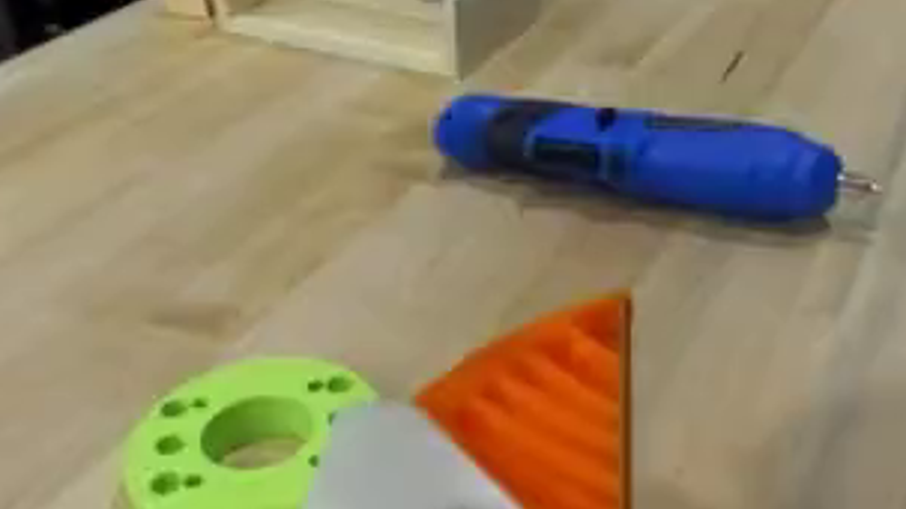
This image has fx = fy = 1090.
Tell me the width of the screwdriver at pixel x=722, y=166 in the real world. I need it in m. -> 0.041 meters.
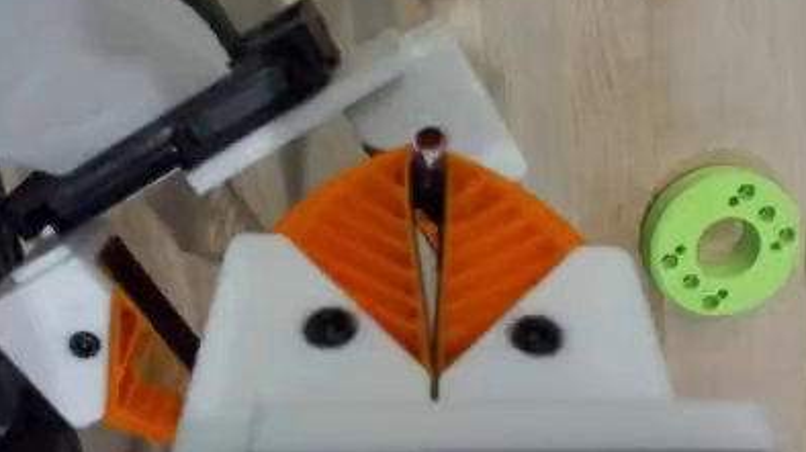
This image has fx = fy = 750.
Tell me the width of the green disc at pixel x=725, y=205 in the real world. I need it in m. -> 0.092 meters.
